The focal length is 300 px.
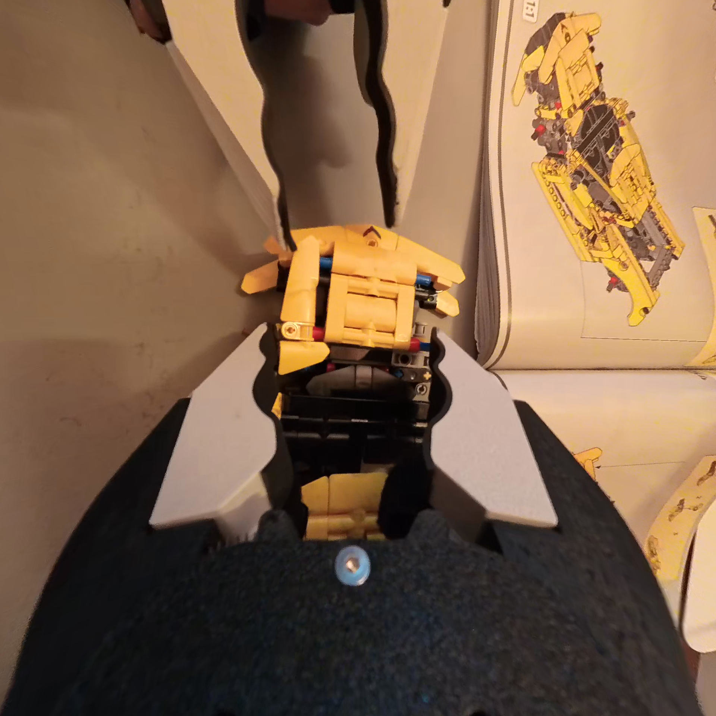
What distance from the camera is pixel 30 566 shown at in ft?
0.520

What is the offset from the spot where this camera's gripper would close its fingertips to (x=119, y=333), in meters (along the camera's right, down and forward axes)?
(-0.124, 0.002, 0.004)

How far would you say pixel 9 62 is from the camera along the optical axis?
13.8 centimetres

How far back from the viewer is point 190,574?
0.159ft

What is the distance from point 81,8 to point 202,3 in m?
0.129

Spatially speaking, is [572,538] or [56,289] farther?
[56,289]

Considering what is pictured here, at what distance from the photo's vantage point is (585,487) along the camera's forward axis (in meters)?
0.065

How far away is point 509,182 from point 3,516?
0.329 meters

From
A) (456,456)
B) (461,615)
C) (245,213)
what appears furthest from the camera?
(245,213)

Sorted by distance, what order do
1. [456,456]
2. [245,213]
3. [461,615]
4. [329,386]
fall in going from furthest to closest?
[245,213] > [329,386] > [456,456] > [461,615]

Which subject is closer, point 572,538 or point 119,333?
point 572,538

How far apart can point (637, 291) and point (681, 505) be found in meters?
0.164

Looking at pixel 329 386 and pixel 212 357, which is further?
pixel 212 357

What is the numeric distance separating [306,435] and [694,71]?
336 millimetres

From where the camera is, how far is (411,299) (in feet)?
0.463

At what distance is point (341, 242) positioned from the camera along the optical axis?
0.456 feet

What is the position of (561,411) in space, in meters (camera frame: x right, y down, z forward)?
(0.116, 0.030, 0.172)

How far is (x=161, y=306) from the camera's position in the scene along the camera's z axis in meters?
0.159

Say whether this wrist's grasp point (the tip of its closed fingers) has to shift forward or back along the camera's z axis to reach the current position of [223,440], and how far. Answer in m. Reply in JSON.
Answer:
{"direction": "back", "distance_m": 0.076}

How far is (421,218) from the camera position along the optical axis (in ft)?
0.590

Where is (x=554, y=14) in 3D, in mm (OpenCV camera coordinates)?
(116, -203, 178)

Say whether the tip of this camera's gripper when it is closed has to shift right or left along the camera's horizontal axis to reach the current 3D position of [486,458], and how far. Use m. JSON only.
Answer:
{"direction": "right", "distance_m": 0.032}

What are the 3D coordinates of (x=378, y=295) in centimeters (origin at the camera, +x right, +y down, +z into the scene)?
(0.9, -2.9, 14.0)

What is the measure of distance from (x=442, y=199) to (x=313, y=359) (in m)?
0.128

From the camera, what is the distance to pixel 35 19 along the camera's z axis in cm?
13.9

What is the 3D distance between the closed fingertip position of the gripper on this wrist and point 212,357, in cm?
8.2

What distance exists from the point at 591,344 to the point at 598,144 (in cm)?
12.7
